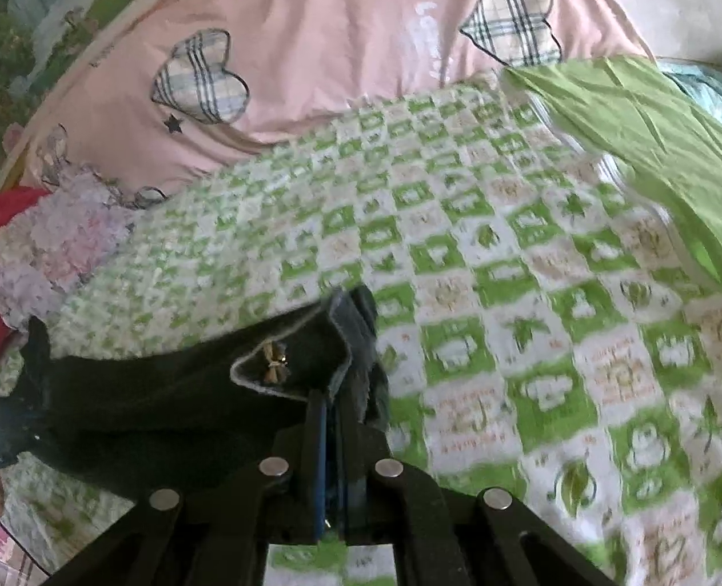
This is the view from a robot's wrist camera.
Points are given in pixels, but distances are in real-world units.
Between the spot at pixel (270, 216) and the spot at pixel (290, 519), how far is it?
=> 42.9 centimetres
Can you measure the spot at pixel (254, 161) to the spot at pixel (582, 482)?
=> 63.2 centimetres
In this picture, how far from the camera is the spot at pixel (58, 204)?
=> 58.8 centimetres
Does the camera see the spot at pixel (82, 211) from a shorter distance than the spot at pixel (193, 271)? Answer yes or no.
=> No
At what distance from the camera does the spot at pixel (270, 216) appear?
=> 45.1 centimetres
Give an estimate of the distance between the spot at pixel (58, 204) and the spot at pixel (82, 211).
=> 8.8 centimetres
